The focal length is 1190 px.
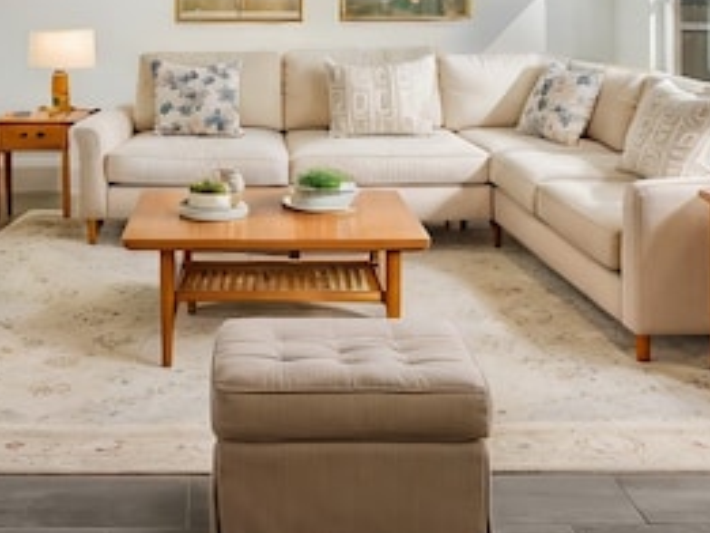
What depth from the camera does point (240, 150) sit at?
19.9 ft

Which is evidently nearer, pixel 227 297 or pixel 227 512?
pixel 227 512

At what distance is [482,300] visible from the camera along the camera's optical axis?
4912mm

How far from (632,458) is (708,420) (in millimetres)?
424

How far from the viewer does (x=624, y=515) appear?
2936mm

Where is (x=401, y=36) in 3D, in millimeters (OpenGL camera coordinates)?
(306, 1526, -7834)

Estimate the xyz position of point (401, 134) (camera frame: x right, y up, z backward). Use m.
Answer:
(0.25, 0.73, -6.56)

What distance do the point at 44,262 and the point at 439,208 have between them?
1.96m

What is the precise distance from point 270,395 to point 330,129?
437 centimetres

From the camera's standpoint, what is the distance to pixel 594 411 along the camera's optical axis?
143 inches

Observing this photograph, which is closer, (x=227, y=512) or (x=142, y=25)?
(x=227, y=512)

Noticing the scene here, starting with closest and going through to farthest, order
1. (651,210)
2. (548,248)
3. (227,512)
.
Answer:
(227,512), (651,210), (548,248)

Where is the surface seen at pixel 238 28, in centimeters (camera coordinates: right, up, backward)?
(-77, 157, -772)

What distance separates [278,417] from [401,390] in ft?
0.86

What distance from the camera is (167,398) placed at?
3.68 metres

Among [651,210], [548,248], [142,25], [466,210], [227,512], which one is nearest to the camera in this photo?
[227,512]

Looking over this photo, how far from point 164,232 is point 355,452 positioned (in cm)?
187

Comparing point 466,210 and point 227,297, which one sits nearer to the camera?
point 227,297

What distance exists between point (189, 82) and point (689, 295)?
331 centimetres

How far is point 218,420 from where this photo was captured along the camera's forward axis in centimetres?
255

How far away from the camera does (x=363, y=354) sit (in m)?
2.71

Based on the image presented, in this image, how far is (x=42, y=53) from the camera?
6.72 m

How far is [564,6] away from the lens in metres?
7.90
